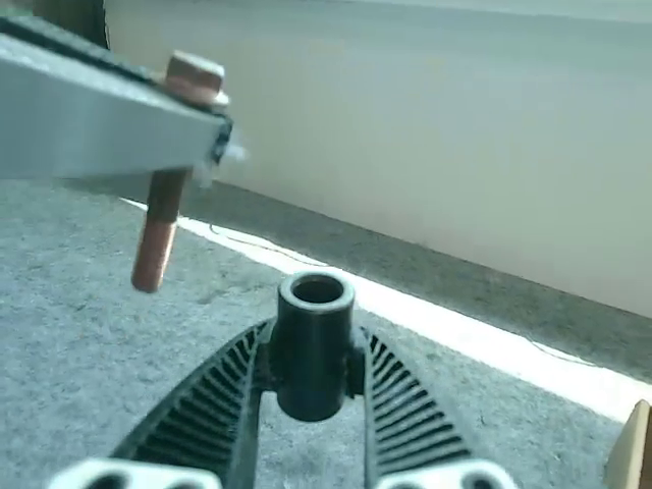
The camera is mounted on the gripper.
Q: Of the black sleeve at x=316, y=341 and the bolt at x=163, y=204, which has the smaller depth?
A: the black sleeve
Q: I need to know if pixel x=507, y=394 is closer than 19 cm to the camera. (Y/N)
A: N
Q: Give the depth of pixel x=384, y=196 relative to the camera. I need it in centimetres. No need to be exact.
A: 52 cm
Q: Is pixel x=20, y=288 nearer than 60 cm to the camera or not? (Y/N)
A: Y
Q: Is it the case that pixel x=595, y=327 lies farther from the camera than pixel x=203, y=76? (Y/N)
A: Y
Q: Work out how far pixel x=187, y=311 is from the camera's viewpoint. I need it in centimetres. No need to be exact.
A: 37 cm
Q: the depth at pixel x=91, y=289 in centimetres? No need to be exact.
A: 39 cm
